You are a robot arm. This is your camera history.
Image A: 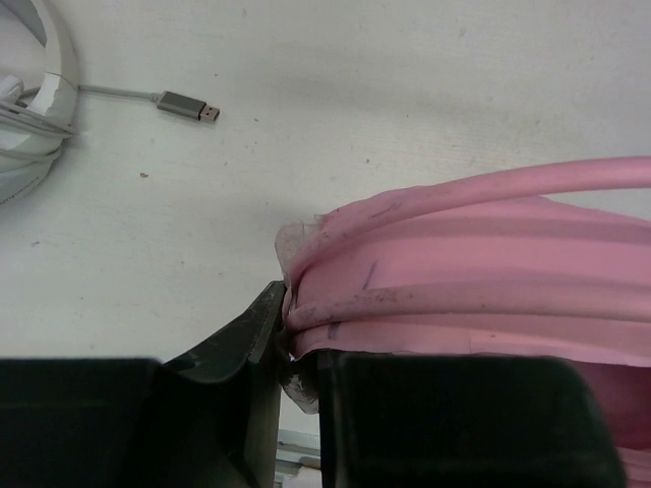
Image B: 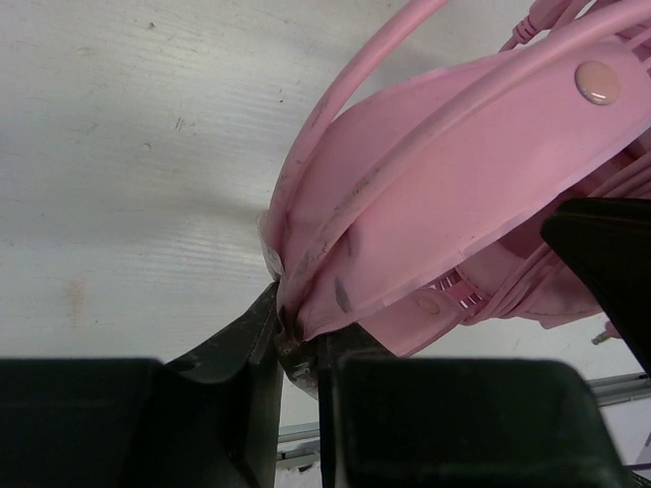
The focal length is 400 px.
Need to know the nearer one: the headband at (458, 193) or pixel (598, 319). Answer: the headband at (458, 193)
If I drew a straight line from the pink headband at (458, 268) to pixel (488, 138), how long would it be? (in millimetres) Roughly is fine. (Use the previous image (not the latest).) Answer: 266 millimeters
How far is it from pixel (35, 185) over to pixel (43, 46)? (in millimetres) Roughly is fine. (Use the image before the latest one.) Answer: 112 millimeters
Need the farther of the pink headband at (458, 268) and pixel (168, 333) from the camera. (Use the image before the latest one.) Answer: pixel (168, 333)
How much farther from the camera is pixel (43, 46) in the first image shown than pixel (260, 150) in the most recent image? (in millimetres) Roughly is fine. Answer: 91 millimeters
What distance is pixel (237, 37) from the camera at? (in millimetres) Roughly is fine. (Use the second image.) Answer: 204 millimeters
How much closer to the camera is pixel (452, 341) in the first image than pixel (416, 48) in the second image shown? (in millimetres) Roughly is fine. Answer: 171 millimeters
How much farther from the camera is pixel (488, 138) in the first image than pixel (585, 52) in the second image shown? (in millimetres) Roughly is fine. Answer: 210 millimeters
